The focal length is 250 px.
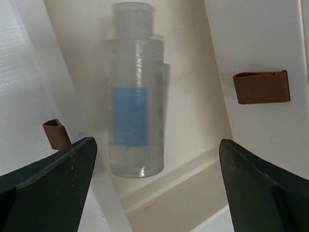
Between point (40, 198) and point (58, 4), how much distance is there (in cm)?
17.0

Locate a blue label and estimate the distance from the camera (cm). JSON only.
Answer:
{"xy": [132, 111], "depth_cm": 20.0}

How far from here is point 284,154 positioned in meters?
0.173

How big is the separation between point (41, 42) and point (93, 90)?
0.092m

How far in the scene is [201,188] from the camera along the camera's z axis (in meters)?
0.267

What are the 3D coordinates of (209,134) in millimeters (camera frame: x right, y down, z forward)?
(64, 22, 292)

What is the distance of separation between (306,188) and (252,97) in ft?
0.340

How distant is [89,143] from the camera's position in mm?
140

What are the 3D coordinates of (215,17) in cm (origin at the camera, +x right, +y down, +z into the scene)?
(4.5, -7.3, 18.4)

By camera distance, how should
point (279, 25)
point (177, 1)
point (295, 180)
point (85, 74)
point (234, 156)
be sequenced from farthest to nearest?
1. point (177, 1)
2. point (85, 74)
3. point (279, 25)
4. point (234, 156)
5. point (295, 180)

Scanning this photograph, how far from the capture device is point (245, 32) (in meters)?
0.166

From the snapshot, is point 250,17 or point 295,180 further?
point 250,17

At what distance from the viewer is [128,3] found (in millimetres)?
224

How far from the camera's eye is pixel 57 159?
0.108 m

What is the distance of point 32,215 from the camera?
83mm

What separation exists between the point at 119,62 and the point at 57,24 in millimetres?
59

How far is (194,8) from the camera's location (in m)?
0.255
